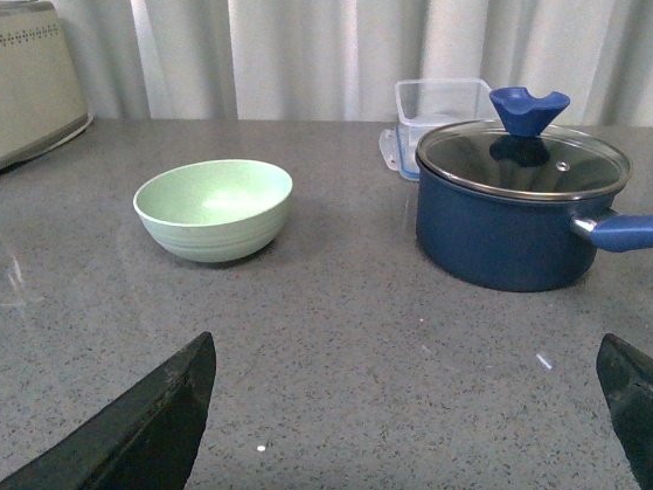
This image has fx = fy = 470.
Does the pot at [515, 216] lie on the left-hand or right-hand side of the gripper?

right

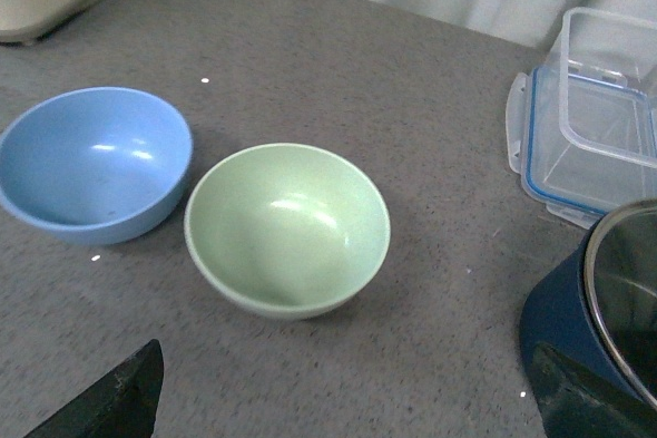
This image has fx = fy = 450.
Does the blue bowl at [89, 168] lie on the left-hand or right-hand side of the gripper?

left

